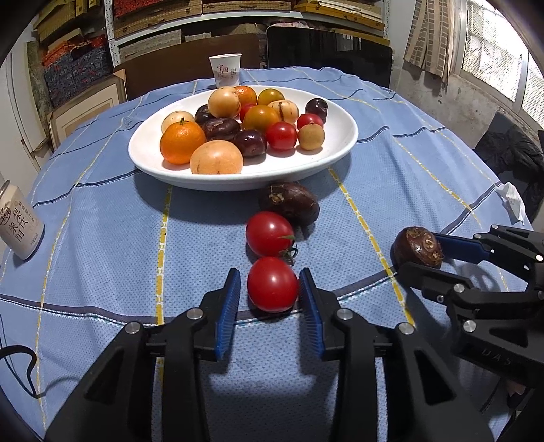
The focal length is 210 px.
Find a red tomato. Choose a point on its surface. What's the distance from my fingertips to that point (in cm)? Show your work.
Where the fingertips would meet: pixel (268, 278), depth ≈ 13.1 cm
Red tomato: pixel (269, 233), depth ≈ 12.1 cm
Forward = object depth − fingertip depth = 12.1 − 13.1 = -1.0 cm
Right of the fingertips ≈ 0.0 cm
Down from the fingertips ≈ -2.9 cm
Straight-line distance = √(forward² + right² + down²) = √((-1.0)² + 0.0² + (-2.9)²) = 3.1 cm
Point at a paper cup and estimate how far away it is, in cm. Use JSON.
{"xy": [225, 70], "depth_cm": 35.4}
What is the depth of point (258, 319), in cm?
11.2
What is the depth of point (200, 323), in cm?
7.1
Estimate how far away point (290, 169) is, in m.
0.133
